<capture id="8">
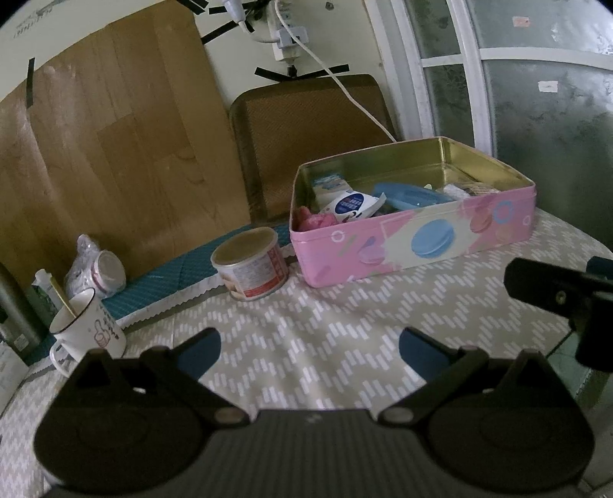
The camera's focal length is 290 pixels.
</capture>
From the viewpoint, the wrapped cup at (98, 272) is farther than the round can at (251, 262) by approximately 4.6in.
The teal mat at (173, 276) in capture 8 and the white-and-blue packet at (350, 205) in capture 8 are 12.4in apart.
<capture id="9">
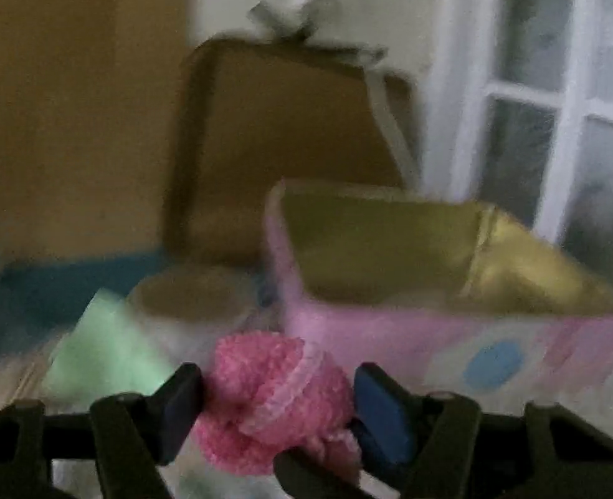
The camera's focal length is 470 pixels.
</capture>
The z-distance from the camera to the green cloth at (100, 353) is 11.0in.
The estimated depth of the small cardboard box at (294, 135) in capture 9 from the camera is 23.1in.
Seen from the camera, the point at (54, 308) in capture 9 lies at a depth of 13.5in.
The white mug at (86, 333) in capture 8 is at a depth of 9.7in.
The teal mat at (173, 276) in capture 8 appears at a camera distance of 17.4in.
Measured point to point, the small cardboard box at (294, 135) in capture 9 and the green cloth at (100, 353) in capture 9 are 15.5in apart.
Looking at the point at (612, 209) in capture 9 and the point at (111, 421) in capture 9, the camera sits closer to the point at (111, 421) in capture 9.
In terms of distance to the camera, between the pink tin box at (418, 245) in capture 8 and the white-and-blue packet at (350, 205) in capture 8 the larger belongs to the white-and-blue packet.
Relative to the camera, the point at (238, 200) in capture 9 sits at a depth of 23.0in.
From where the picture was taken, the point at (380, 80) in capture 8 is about 23.4in away.
